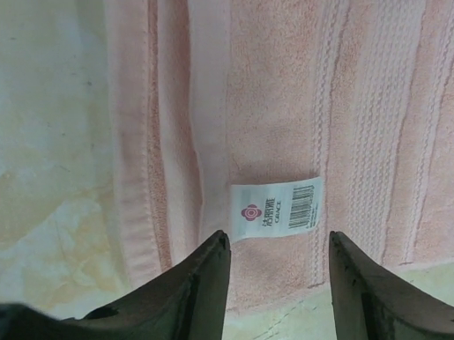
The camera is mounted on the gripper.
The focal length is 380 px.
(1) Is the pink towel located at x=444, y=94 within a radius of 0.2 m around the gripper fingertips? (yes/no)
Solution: yes
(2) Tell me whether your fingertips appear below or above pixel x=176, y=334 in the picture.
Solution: above
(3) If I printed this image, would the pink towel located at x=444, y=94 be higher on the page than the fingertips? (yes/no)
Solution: yes
